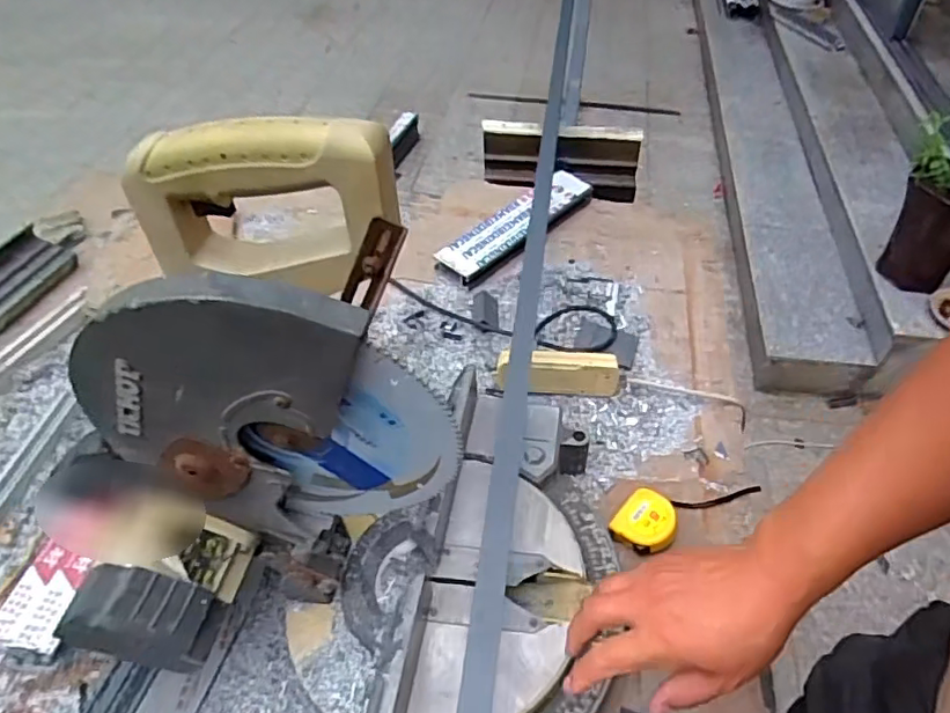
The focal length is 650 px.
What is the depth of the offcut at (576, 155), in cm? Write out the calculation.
Edges: (483, 156), (639, 166)
Real span ≈ 30.6 cm
Apparent span = sqrt((639 - 483)^2 + (166 - 156)^2) = 156 px
Distance from the camera = focal length * real span / apparent span = 650 * 30.6 / 156 = 127.5 cm
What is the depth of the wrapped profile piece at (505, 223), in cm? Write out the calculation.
Edges: (448, 272), (584, 181)
Real span ≈ 28.1 cm
Apparent span = sqrt((584 - 448)^2 + (272 - 181)^2) = 164 px
Distance from the camera = focal length * real span / apparent span = 650 * 28.1 / 164 = 111.4 cm
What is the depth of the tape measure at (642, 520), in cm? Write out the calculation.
Edges: (618, 509), (673, 539)
Real span ≈ 7.4 cm
Apparent span = sqrt((673 - 618)^2 + (539 - 509)^2) = 63 px
Distance from the camera = focal length * real span / apparent span = 650 * 7.4 / 63 = 76.3 cm
